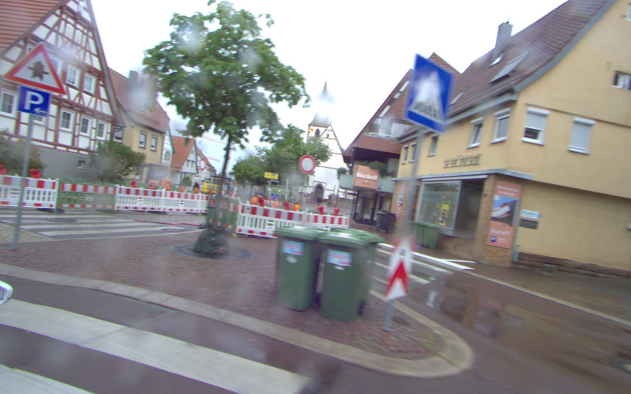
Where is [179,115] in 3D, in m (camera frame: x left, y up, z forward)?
(2.78, 1.76, 6.56)

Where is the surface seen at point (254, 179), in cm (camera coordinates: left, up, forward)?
(627, 259, 3252)

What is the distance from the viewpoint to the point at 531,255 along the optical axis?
1244 cm

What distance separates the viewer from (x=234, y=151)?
7601mm

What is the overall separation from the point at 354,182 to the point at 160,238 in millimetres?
19203

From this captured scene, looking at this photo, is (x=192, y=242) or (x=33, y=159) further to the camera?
(x=33, y=159)

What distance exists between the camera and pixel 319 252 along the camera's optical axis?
4432 millimetres

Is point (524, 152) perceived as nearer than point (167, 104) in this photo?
No

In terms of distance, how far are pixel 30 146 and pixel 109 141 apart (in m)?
7.88

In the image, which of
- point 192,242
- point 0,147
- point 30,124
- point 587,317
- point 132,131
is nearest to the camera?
point 587,317

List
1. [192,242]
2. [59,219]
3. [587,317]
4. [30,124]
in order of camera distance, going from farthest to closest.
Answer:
[30,124] → [59,219] → [192,242] → [587,317]

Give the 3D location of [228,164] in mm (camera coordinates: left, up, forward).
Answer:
(2048, 925, 7551)

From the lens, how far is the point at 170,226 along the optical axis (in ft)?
37.1

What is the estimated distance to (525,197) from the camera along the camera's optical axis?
40.6ft

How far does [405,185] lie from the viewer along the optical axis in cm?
2106

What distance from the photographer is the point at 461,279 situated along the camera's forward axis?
8555 millimetres

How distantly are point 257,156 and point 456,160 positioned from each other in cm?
2028

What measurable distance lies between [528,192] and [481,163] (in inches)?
79.4

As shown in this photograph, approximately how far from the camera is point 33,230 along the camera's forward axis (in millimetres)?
7687

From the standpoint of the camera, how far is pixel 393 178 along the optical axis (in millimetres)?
25845

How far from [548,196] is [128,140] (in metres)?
29.2

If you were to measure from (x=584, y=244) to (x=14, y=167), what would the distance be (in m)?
25.4

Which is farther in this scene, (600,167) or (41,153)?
(41,153)
